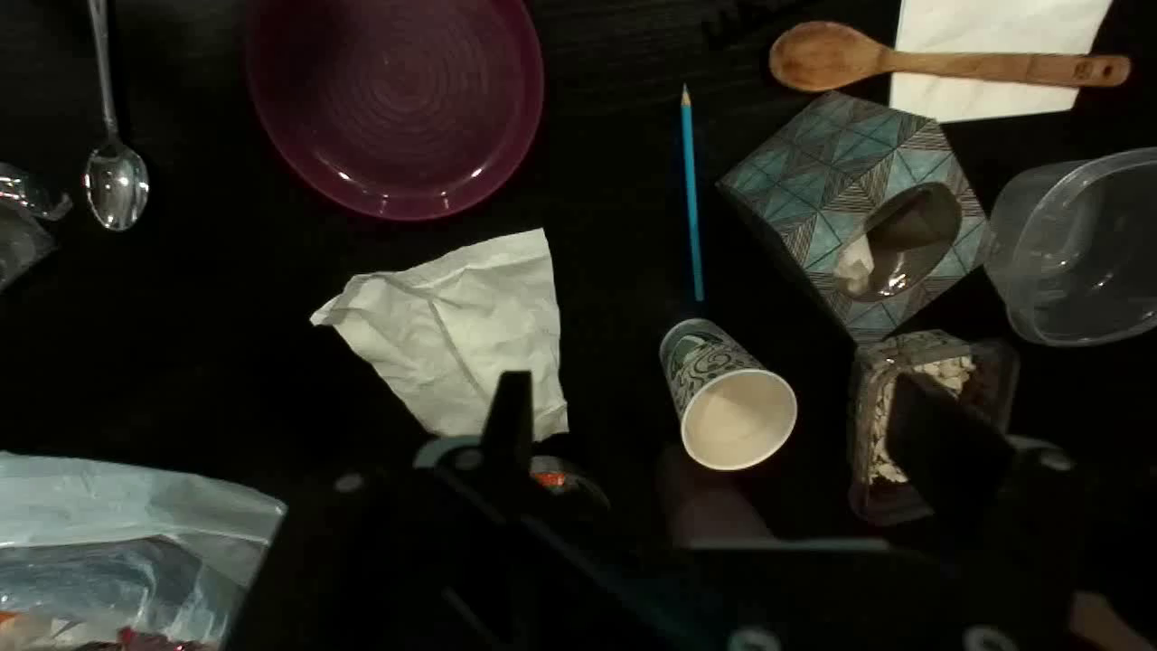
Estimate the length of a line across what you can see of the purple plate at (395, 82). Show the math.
True size ≈ 18.4 cm
Edge pixels: (257, 110), (540, 110)
Size in pixels = 540 - 257 = 283 px
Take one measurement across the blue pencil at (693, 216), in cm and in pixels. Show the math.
True size ≈ 17.3 cm
Edge pixels: (684, 85), (699, 301)
Size in pixels = √((699 - 684)² + (301 - 85)²) = 217 px
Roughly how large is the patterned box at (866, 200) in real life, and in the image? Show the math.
True size ≈ 16.2 cm
Edge pixels: (795, 117), (943, 291)
Size in pixels = √((943 - 795)² + (291 - 117)²) = 228 px
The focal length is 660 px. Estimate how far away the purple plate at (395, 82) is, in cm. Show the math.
Depth = focal length · true size / size in pixels = 660 · 18.4 / 283 = 42.9 cm
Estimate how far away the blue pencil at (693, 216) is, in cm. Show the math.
Depth = focal length · true size / size in pixels = 660 · 17.3 / 217 = 52.6 cm
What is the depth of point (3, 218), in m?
0.44
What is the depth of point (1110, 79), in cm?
51.8
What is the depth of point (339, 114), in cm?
45.2
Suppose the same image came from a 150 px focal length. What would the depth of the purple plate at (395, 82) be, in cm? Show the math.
Depth = focal length · true size / size in pixels = 150 · 18.4 / 283 = 9.8 cm
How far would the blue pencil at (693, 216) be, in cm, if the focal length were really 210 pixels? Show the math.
Depth = focal length · true size / size in pixels = 210 · 17.3 / 217 = 16.7 cm
